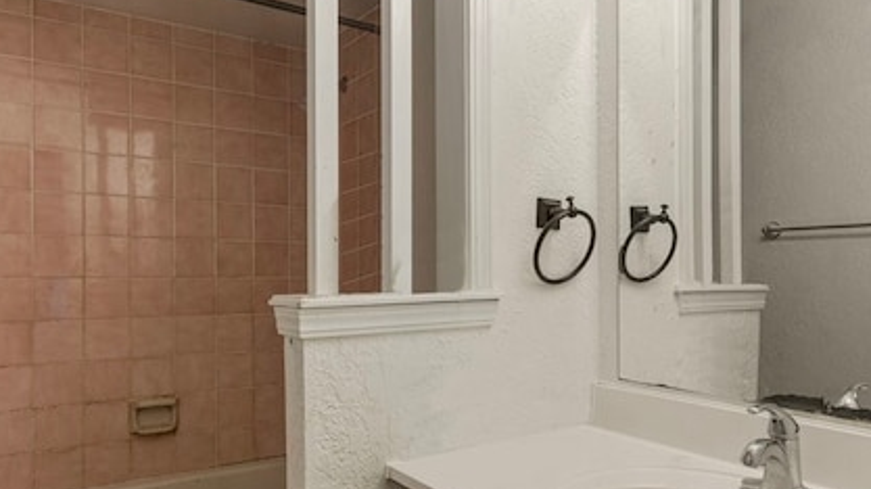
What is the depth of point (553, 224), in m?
1.406
